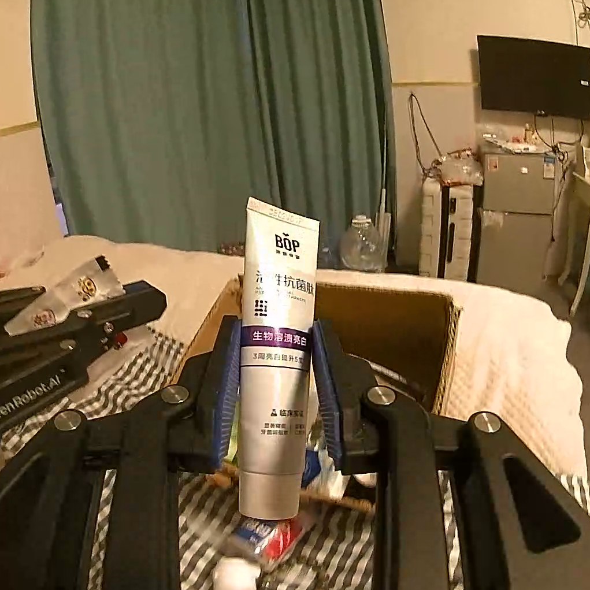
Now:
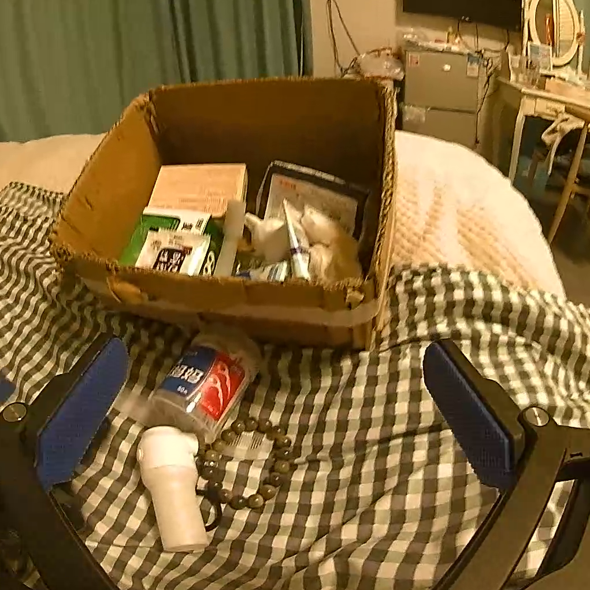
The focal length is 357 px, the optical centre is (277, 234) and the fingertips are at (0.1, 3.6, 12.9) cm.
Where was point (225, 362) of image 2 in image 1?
[288, 521]
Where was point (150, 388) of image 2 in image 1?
[226, 522]
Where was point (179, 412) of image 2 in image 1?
[248, 552]
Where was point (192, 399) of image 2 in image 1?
[259, 546]
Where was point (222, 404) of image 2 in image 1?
[281, 550]
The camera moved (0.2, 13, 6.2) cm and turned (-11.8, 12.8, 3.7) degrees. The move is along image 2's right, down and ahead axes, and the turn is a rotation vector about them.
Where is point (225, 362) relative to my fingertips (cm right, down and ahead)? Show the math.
Match in image 1: (288, 521)
Lens distortion: too large to triangulate
Depth ≈ 25.9 cm
Right of the camera ≈ -4.0 cm
Down from the camera ≈ 9.8 cm
Offset = (right, down, depth) - fingertips = (-4.0, 9.8, 25.9) - (0.1, 3.6, 12.9) = (-4.1, 6.2, 13.0) cm
Between the fingers? no
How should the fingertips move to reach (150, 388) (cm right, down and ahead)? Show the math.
Match in image 1: (226, 522)
Lens distortion: too large to triangulate
Depth ≈ 29.0 cm
Right of the camera ≈ -11.7 cm
Down from the camera ≈ 14.1 cm
Offset = (right, down, depth) - fingertips = (-11.7, 14.1, 29.0) - (0.1, 3.6, 12.9) = (-11.8, 10.5, 16.1) cm
Between the fingers? no
